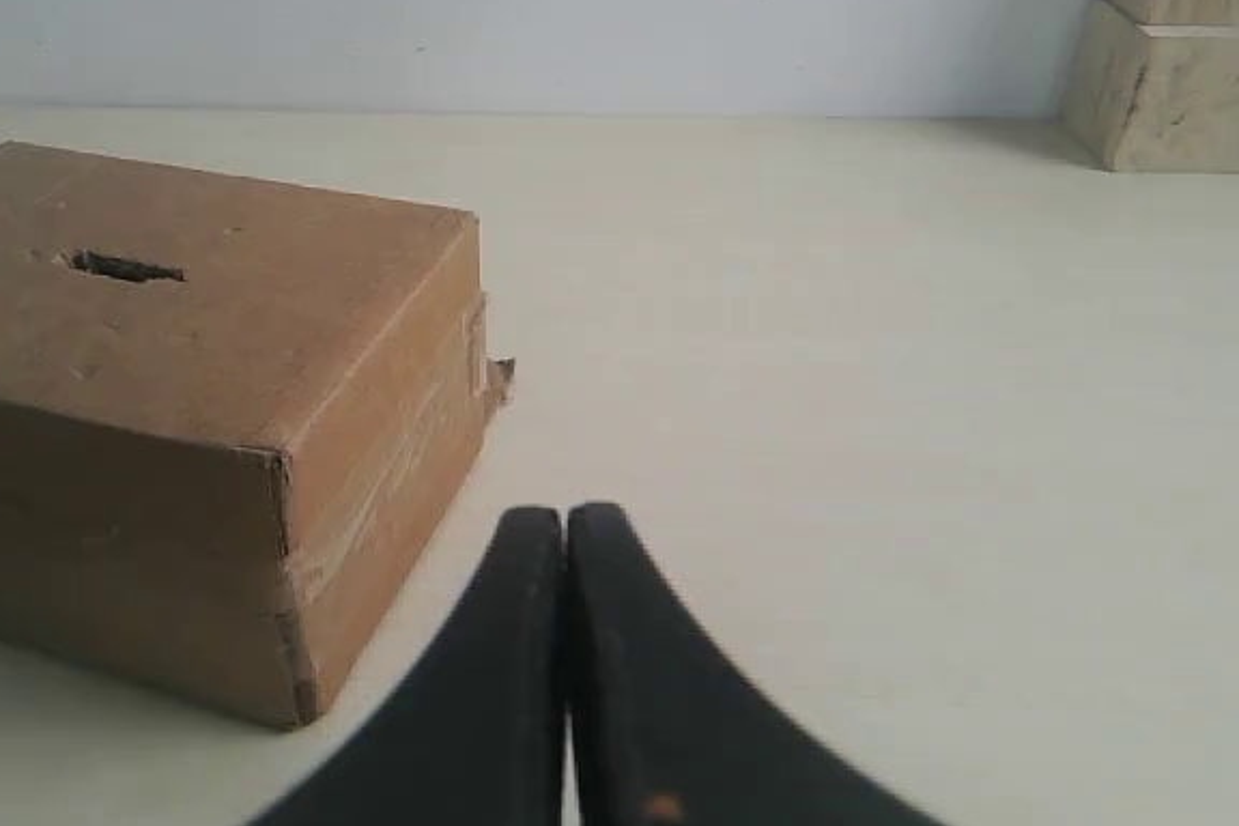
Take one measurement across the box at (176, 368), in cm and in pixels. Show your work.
Actual size ≈ 16.8 cm
Opposite edges: (130, 678), (205, 174)
Apparent size = sqrt((205 - 130)^2 + (678 - 174)^2) = 510 px
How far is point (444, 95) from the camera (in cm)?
69.4
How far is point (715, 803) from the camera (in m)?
0.064
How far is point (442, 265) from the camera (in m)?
0.333
